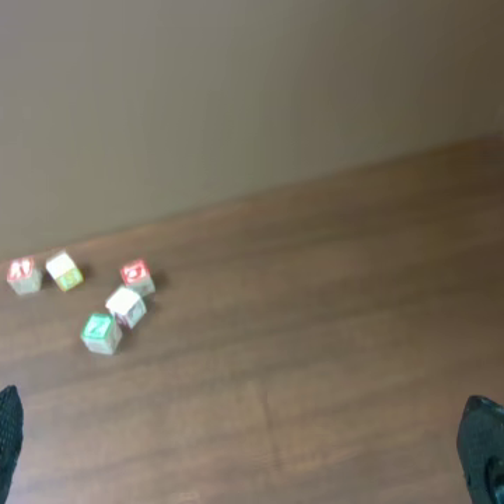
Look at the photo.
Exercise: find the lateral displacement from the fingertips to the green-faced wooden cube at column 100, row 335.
15.4cm to the left, roughly.

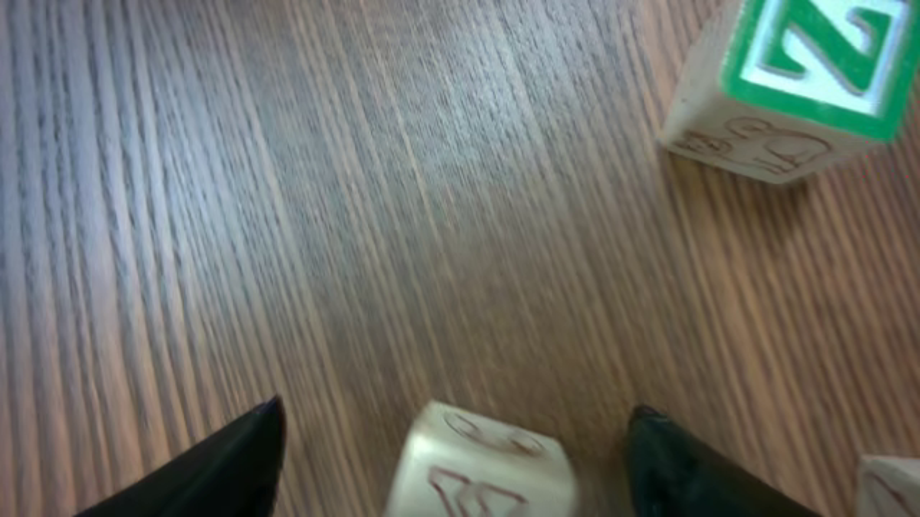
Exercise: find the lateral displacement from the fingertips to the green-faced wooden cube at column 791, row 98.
5.8cm to the right, roughly.

